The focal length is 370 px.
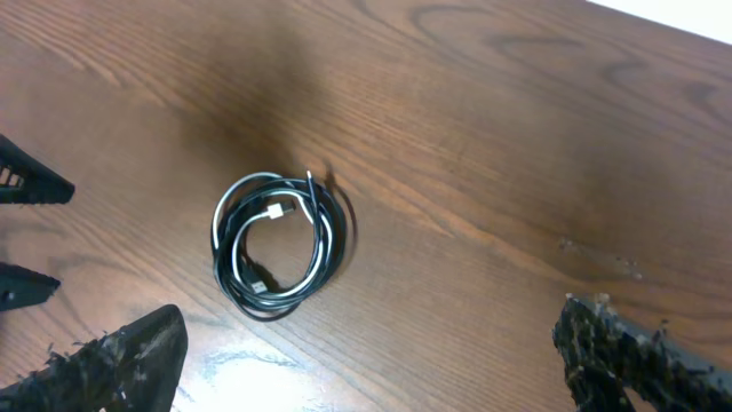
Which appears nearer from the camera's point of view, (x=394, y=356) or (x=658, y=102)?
(x=394, y=356)

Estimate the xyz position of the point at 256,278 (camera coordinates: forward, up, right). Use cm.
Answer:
(37.3, -7.4, -10.6)

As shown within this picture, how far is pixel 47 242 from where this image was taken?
414mm

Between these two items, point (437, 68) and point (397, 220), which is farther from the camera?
point (437, 68)

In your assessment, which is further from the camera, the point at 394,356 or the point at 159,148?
the point at 159,148

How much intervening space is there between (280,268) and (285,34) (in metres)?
0.297

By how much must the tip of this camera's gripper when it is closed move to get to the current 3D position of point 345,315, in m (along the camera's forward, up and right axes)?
(0.277, -0.076, -0.016)

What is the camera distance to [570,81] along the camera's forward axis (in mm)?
432

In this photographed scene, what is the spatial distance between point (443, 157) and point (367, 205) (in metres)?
0.100

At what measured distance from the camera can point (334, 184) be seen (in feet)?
1.351

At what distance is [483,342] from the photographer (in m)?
0.357

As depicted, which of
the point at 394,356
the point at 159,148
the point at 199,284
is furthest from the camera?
the point at 159,148

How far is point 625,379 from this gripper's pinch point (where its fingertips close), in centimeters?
5.6

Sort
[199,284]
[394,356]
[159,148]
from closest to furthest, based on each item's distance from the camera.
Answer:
[394,356], [199,284], [159,148]

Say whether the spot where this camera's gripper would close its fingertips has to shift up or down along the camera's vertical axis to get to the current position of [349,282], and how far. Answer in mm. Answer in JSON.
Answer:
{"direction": "down", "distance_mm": 44}

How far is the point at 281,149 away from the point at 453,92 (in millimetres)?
212

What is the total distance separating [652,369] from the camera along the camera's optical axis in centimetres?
6.4

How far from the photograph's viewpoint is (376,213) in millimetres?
400

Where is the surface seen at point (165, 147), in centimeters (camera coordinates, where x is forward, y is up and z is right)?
(43.9, 6.8, -23.4)

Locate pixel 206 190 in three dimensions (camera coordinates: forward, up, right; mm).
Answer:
(420, 16, -177)

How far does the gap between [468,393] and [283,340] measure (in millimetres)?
184

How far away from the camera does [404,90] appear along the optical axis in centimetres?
44.1

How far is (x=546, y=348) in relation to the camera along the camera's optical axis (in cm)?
35.2

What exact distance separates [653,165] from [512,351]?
254 millimetres

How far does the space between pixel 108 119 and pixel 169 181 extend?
125 millimetres

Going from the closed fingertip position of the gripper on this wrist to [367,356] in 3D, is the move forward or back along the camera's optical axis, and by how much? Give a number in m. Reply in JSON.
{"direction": "forward", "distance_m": 0.265}

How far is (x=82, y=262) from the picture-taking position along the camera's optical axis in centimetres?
40.4
